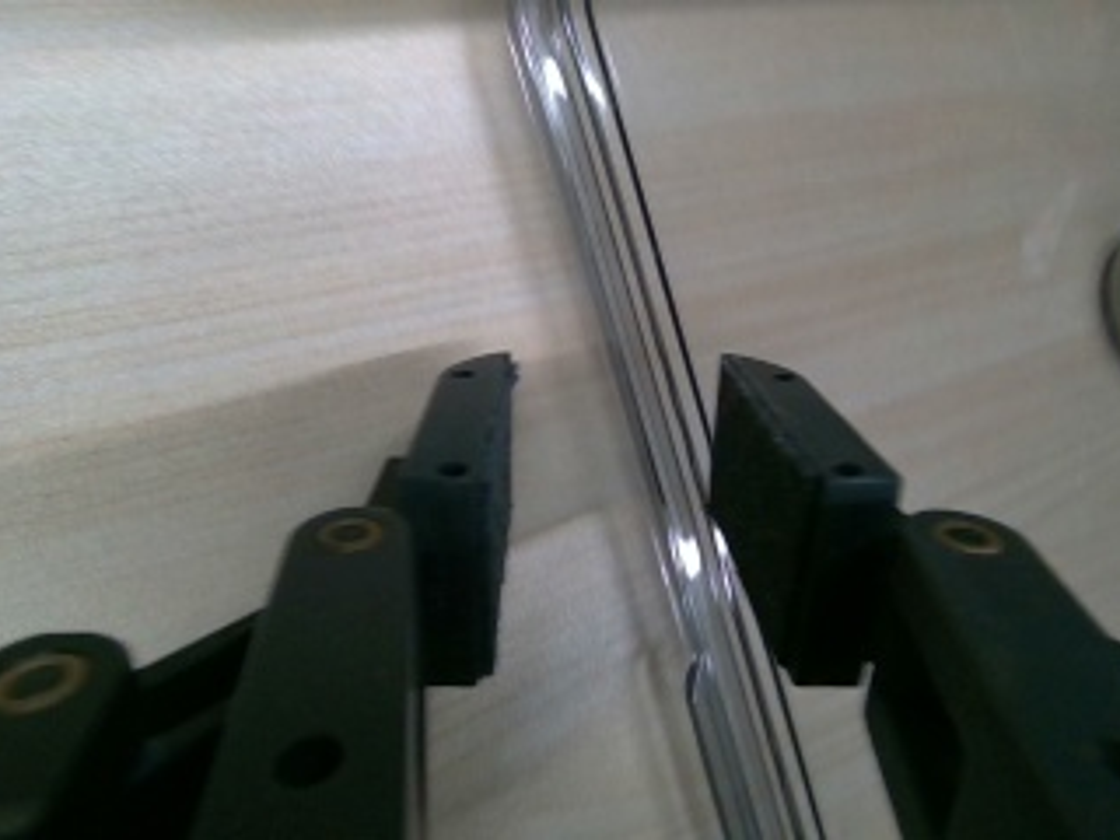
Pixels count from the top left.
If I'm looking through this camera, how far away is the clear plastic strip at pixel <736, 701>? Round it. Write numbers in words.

Thirteen centimetres.

